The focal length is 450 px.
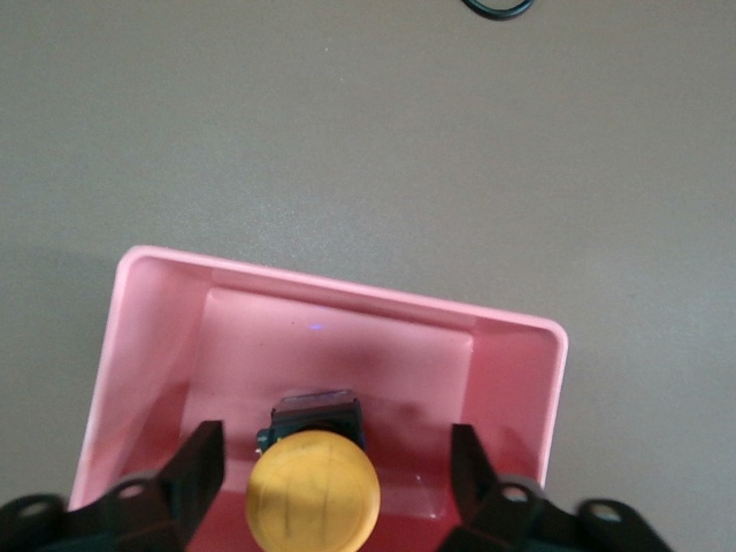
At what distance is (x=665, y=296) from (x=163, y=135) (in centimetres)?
25.8

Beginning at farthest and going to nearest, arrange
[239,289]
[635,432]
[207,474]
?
[635,432], [239,289], [207,474]

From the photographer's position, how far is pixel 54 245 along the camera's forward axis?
0.199m

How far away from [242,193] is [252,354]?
0.246 feet

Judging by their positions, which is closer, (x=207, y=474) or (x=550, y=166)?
(x=207, y=474)

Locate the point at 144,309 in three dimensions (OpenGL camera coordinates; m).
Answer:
(-0.075, -0.011, -0.146)

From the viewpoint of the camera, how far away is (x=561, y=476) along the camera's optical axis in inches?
8.51

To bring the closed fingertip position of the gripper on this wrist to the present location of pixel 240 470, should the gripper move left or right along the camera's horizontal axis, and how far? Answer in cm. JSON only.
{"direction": "left", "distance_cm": 4.9}

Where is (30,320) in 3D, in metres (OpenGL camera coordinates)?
(-0.152, -0.019, -0.197)

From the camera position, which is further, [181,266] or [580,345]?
[580,345]

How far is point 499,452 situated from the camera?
0.173 m

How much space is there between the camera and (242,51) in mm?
210

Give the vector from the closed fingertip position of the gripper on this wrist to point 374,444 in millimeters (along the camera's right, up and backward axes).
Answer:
(12, -18, -44)

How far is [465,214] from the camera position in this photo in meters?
0.216

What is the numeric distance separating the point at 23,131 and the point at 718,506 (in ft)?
1.243

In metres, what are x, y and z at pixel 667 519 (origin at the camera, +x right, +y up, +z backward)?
(0.148, -0.120, -0.220)

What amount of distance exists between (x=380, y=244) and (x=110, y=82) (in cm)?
14.5

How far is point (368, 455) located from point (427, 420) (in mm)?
32

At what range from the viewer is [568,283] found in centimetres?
22.0

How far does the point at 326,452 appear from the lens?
128 mm

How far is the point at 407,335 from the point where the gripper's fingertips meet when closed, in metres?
0.064

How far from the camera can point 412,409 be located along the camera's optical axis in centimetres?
21.0

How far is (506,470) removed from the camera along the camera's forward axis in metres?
0.165

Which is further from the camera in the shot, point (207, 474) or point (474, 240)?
point (474, 240)

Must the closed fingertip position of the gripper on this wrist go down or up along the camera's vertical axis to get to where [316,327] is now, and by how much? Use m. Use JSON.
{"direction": "up", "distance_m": 0.037}

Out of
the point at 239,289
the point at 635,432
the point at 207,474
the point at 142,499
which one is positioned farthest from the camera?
the point at 635,432

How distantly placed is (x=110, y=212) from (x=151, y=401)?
0.304ft
